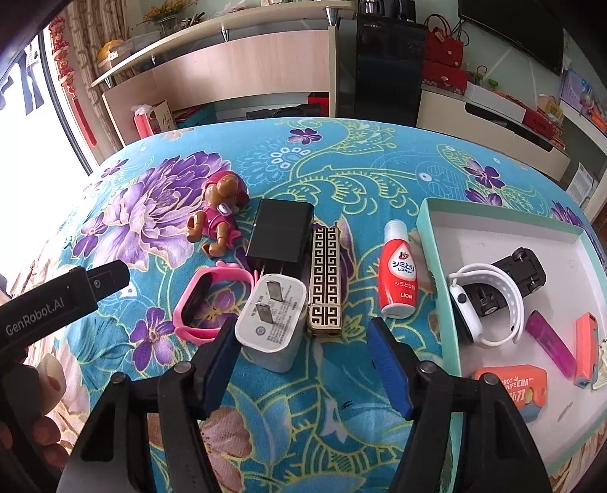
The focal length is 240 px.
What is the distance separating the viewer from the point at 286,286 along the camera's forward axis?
4.64 inches

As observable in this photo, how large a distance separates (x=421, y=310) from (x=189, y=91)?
1.70 m

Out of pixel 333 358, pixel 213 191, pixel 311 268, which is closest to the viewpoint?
pixel 333 358

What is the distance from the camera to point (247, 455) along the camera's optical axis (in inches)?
3.45

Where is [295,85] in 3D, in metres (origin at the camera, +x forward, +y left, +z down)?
(1.120, 0.043, -0.939)

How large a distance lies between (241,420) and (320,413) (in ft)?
0.15

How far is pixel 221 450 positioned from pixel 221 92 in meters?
1.61

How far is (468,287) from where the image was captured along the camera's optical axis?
13.2 cm

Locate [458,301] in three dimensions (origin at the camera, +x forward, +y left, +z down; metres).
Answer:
(0.108, -0.088, 0.029)

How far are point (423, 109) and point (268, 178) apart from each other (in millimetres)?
1169

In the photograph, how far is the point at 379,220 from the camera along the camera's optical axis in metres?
0.19

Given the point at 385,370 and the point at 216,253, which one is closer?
the point at 385,370

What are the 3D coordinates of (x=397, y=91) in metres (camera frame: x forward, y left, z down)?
(0.895, -0.461, -0.773)

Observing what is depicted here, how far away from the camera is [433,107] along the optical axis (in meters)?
0.92

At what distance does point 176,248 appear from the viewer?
0.606ft

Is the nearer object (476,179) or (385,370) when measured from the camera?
(385,370)

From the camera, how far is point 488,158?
255 millimetres

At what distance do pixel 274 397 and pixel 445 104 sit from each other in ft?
4.46

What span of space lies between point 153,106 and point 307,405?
1.60 meters

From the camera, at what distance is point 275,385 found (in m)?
0.12

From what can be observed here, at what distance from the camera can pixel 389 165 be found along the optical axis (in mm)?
238

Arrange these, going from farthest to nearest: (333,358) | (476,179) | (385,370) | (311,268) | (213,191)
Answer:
(476,179), (213,191), (311,268), (333,358), (385,370)

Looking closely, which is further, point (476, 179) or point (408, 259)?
point (476, 179)
